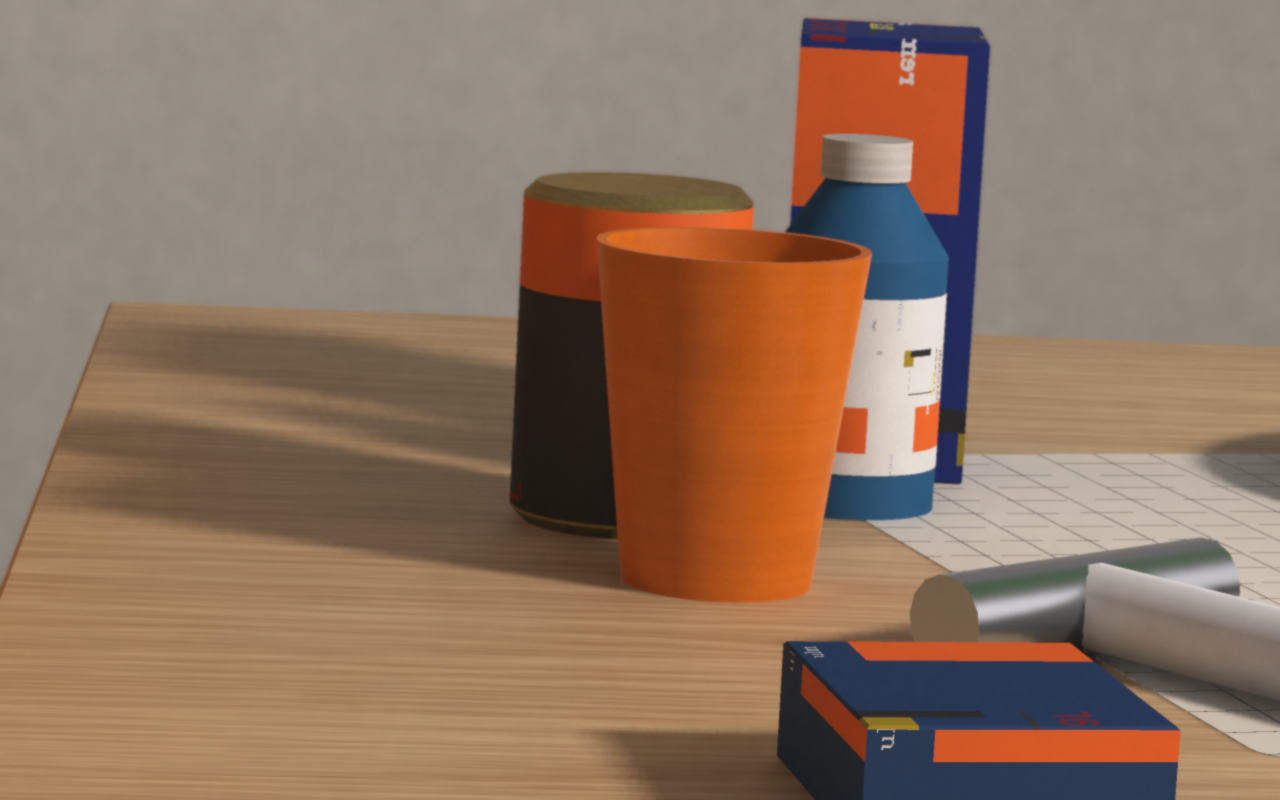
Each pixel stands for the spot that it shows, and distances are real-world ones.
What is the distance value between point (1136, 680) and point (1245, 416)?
48.2 cm

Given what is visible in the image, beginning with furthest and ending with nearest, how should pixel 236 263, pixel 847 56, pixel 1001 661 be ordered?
pixel 236 263, pixel 847 56, pixel 1001 661

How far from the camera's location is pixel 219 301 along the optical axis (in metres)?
4.318

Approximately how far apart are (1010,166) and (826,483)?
349.8cm

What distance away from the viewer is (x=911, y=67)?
133.4 centimetres

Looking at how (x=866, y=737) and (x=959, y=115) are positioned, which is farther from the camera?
(x=959, y=115)

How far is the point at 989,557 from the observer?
123.3 cm

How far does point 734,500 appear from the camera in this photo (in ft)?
3.741

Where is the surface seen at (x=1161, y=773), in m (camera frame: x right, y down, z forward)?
(0.121, 0.086, 0.899)

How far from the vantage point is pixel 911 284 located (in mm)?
1275

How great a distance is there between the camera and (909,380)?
50.44 inches

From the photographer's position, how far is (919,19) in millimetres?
4553

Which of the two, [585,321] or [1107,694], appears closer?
[1107,694]

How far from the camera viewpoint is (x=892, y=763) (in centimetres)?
88.6

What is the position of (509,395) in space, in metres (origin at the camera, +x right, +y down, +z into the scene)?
(-0.050, -0.002, 1.500)

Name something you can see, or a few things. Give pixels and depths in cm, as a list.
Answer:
- box (967, 724): 89.0 cm
- cup (725, 402): 113.2 cm

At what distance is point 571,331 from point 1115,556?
205mm

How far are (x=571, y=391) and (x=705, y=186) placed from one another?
82mm
